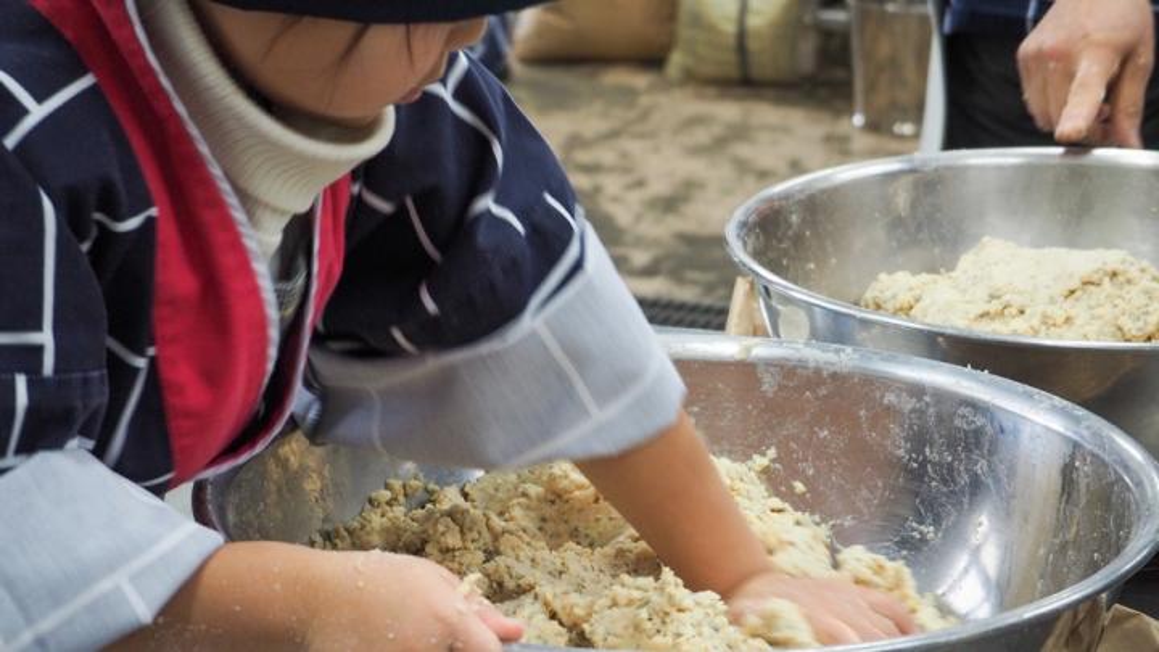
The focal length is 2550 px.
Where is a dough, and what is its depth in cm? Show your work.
Position in the image: (607, 559)
Edge pixels: (317, 535), (950, 622)
Span in pixels = sqrt((950 - 317)^2 + (622 - 535)^2) = 639 px
Real span ≈ 36.0 cm
Depth = focal length * real span / span in pixels = 2550 * 36.0 / 639 = 143.7 cm
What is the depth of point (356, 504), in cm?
150.7
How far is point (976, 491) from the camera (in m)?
1.462
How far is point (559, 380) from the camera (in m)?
1.387
